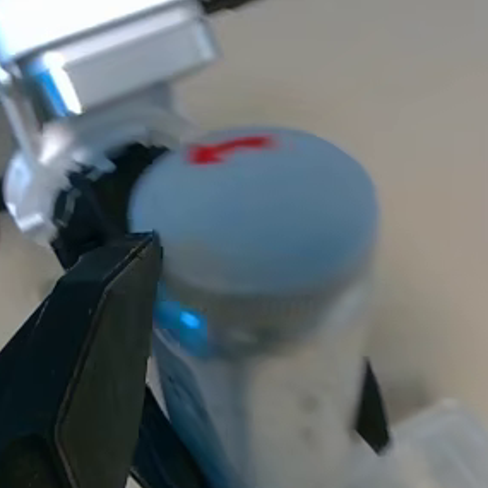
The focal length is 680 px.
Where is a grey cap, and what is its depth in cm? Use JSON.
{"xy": [261, 214], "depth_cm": 14.3}
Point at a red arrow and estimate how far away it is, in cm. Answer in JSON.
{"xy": [201, 154], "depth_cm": 15.7}
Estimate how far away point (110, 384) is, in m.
0.09
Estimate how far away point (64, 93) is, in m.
0.16
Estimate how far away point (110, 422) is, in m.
0.09
